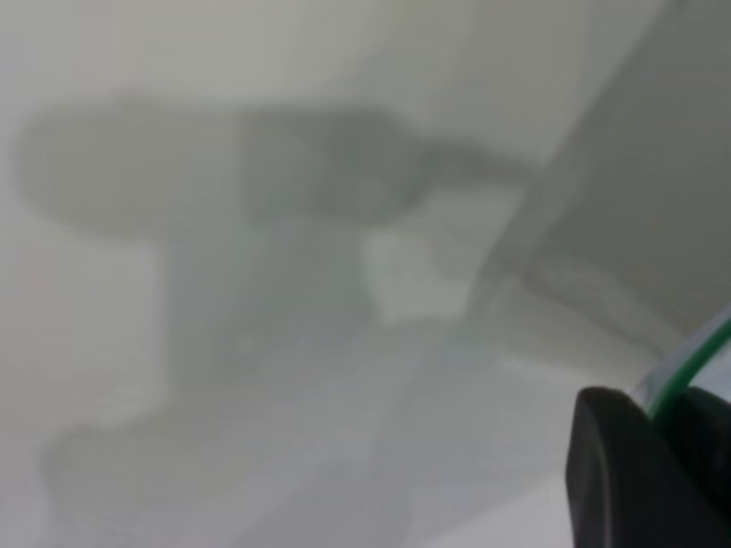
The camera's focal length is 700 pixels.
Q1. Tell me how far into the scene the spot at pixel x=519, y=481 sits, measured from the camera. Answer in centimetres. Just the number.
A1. 19.8

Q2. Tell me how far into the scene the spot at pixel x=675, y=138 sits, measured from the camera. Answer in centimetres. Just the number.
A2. 19.1

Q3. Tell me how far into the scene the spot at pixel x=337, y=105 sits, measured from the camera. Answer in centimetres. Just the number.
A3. 17.2

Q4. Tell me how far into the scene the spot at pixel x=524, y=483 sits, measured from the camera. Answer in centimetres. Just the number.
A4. 19.8

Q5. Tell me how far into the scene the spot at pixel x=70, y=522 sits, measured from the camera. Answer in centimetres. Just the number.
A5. 17.5

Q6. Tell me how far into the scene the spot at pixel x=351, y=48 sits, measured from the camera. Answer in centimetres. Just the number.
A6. 17.0

